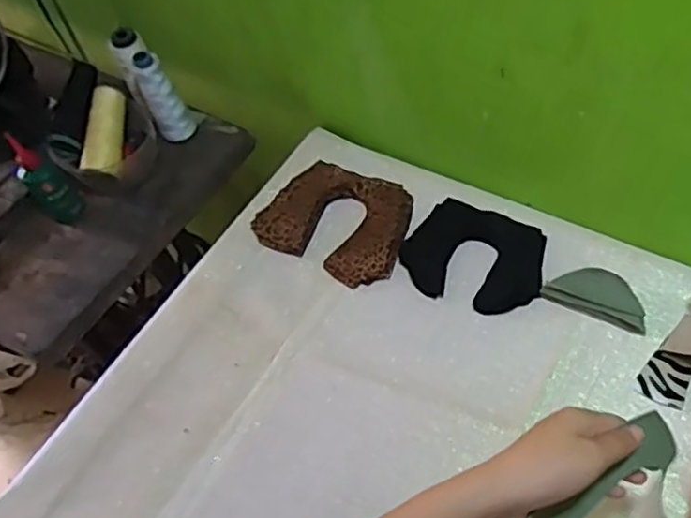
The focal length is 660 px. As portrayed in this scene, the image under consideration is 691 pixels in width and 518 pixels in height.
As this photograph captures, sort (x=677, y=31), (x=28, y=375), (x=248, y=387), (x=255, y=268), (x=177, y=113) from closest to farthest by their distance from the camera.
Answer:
(x=677, y=31), (x=248, y=387), (x=255, y=268), (x=177, y=113), (x=28, y=375)

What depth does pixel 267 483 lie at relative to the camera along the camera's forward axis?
0.632 meters

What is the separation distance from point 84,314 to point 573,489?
62.7cm

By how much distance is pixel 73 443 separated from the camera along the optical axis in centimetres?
70.0

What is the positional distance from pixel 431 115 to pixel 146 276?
0.666m

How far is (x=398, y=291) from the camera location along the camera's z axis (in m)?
0.745

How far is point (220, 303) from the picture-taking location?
76.9 cm

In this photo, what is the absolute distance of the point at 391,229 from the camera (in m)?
0.792

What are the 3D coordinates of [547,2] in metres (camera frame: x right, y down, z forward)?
(0.176, -0.219, 0.592)

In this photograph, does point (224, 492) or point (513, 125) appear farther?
point (513, 125)

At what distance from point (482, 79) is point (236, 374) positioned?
40.0 centimetres

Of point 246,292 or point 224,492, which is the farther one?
point 246,292

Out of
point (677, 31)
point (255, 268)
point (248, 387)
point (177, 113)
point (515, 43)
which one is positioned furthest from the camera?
point (177, 113)

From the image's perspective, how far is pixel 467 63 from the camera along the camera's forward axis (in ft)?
2.287

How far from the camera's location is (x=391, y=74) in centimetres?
79.0

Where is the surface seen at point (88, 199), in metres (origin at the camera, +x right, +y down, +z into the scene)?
(-0.309, -0.065, 0.913)

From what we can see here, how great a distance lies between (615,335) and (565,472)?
34.2cm

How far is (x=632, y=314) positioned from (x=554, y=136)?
0.674 ft

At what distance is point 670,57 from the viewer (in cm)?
57.2

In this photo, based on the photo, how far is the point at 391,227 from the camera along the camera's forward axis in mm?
794

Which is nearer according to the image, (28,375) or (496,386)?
(496,386)

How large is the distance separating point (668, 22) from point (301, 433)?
49.6cm

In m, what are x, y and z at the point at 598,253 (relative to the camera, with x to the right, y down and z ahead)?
(0.282, -0.008, 0.714)
